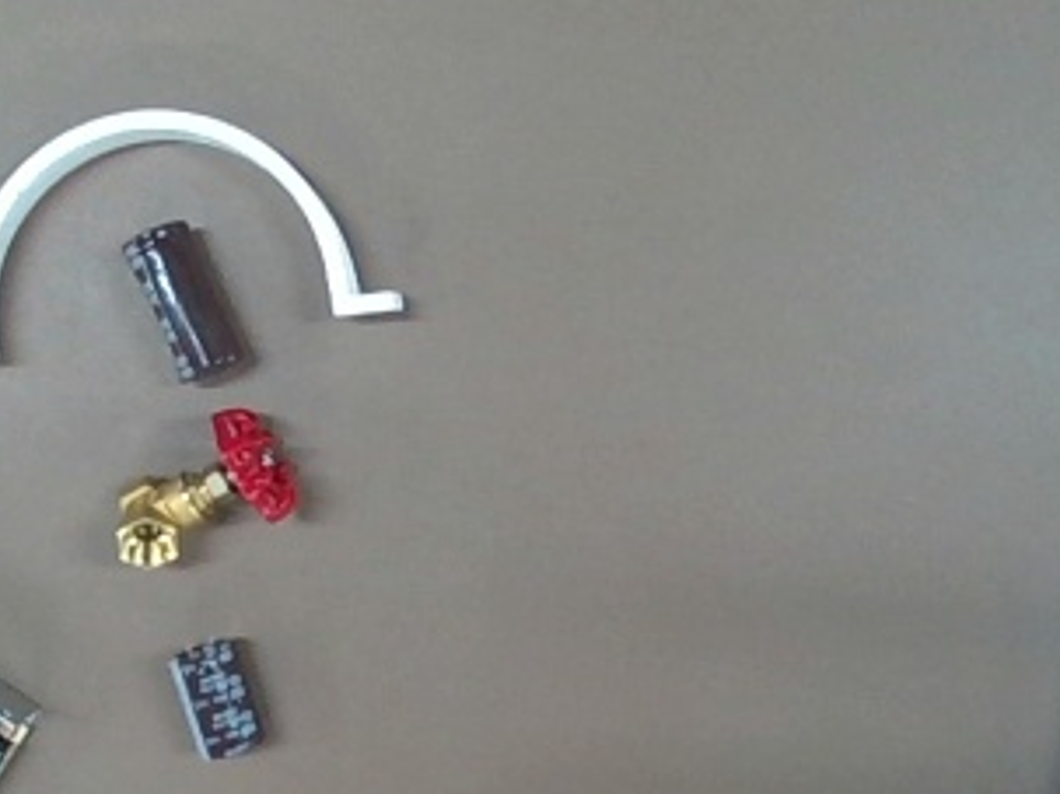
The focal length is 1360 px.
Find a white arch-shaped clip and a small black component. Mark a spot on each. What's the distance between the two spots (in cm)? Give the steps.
White arch-shaped clip: pixel (120, 131), depth ≈ 55.1 cm
Small black component: pixel (166, 260), depth ≈ 54.9 cm
Gap in the image plane ≈ 5.7 cm
Depth gap = 55.1 - 54.9 = 0.2 cm
Straight-line distance = √(gap in the image plane² + depth gap²) = √(5.7² + 0.2²) = 5.7 cm
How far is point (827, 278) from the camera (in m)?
0.569
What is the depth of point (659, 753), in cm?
59.9
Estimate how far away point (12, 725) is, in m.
0.573
